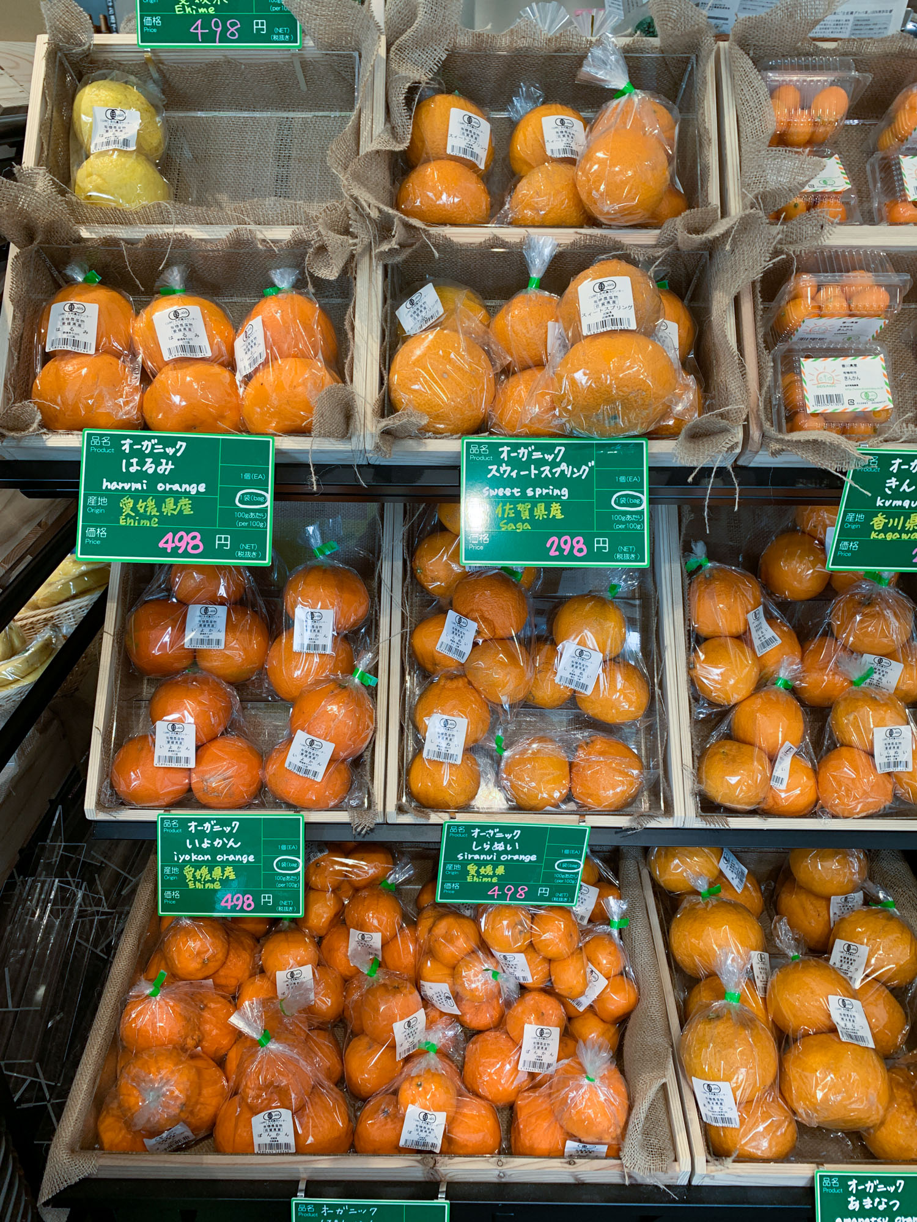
Operator: Depth-wise, the plastic clamshell container at (810, 96) or the orange fruit at (616, 384): which comes first?
Robot: The orange fruit
Operator: What's the front-to-back distance from the spot at (46, 476) to the wooden crate at (254, 700), relative to the camera? Report lengths in mm.
Robot: 240 mm
Operator: I'm trying to tell which is farther from the camera, the bag of small mandarin oranges at (627, 149) or the spot at (181, 76).
Robot: The spot at (181, 76)
Operator: In three-dimensional space, how far apart are the orange fruit at (616, 384) and the plastic clamshell container at (810, 96)? Report lengths in mm.
Robot: 523 mm
Operator: how far away is the spot at (623, 173) from the camera in this shot
Report lengths in mm.
Robot: 1001 mm
Operator: Let me know the depth of the spot at (728, 949). Report lengths in mm.
Robot: 1211 mm
